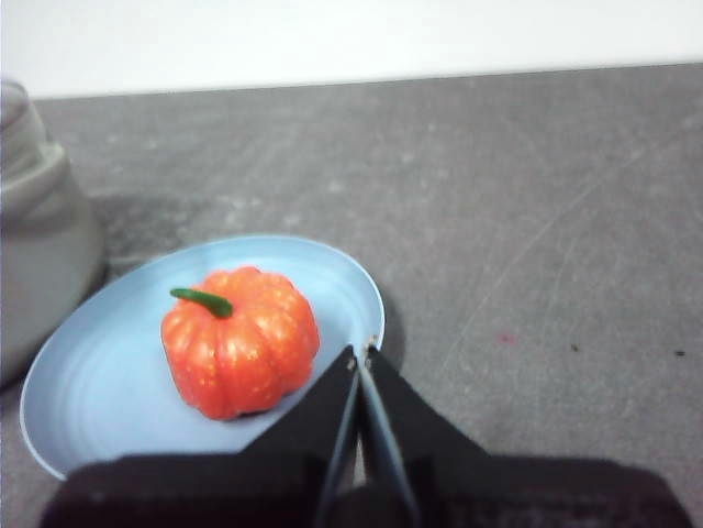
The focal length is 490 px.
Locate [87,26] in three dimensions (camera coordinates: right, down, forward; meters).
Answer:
(-0.429, -0.370, 0.780)

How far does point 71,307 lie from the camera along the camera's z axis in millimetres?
313

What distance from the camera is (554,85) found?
0.626 meters

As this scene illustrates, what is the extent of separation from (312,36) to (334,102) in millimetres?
124

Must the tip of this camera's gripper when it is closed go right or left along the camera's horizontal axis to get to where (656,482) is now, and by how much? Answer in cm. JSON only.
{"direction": "right", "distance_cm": 3.3}

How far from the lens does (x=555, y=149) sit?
0.481 meters

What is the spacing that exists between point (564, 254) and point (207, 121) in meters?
0.511

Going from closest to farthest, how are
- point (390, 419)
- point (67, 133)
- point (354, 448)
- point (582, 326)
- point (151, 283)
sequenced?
point (390, 419), point (354, 448), point (582, 326), point (151, 283), point (67, 133)

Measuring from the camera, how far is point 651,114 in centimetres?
51.7

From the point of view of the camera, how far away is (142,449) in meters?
0.253

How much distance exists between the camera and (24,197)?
0.811ft

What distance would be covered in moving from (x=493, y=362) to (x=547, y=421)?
0.044 meters

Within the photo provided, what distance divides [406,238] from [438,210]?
0.046 meters

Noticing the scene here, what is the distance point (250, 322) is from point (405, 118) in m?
0.423

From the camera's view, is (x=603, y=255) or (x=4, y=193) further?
(x=603, y=255)

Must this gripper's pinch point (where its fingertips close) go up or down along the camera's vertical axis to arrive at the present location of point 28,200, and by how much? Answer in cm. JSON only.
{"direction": "up", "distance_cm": 5.7}

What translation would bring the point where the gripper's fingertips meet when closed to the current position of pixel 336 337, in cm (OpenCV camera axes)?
(-1.4, 2.0, 16.8)

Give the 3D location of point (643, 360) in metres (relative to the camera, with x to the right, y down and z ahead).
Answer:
(0.150, 0.052, 0.265)

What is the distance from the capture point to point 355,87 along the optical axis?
721mm

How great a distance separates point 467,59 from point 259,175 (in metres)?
0.367

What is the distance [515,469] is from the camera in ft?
0.185

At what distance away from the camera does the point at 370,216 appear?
0.420m

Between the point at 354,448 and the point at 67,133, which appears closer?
the point at 354,448

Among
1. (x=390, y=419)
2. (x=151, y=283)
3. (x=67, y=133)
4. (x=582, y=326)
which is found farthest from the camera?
(x=67, y=133)

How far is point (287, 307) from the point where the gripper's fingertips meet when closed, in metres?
0.121

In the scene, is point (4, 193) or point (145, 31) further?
point (145, 31)

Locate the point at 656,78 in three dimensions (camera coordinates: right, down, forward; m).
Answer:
(0.360, -0.224, 0.604)
